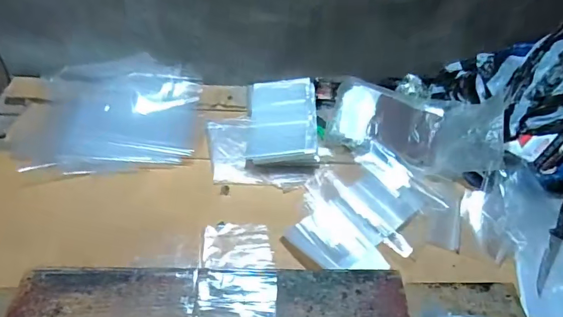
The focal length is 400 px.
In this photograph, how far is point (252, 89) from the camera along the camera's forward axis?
778 mm

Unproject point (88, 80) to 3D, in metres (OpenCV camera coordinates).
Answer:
(-0.373, -0.150, 0.772)

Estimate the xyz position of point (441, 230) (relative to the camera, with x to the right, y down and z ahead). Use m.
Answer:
(0.247, 0.111, 0.617)

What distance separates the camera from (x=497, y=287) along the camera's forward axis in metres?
0.544

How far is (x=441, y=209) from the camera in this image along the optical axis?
623mm

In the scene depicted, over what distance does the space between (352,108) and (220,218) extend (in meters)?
0.310

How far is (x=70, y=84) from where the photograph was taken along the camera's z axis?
0.770 metres

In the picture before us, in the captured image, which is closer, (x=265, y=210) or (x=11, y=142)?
(x=265, y=210)

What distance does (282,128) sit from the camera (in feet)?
2.349

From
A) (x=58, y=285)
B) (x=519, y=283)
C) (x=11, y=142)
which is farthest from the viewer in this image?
(x=11, y=142)

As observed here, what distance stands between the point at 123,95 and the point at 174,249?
335 millimetres

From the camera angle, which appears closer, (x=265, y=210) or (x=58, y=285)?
(x=58, y=285)

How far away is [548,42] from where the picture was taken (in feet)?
2.127

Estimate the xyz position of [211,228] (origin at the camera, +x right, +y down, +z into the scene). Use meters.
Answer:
(-0.107, 0.106, 0.607)

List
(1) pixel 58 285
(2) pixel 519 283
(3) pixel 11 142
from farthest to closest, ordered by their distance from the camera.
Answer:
(3) pixel 11 142, (2) pixel 519 283, (1) pixel 58 285

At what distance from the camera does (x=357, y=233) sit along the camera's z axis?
60.9 centimetres

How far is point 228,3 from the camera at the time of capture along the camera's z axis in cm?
70.0

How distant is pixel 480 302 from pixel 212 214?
39.9cm

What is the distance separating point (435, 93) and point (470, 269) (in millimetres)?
331

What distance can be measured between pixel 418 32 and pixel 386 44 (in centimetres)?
5.9

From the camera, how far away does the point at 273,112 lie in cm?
74.3

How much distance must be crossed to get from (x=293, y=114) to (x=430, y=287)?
365 mm
